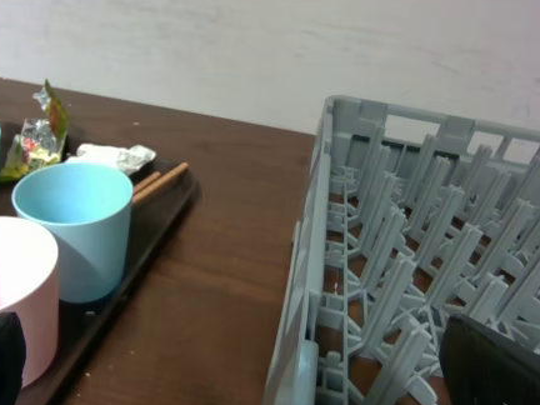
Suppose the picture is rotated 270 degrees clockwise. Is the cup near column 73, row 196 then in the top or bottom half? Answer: Bottom
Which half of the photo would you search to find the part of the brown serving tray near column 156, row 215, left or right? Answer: Left
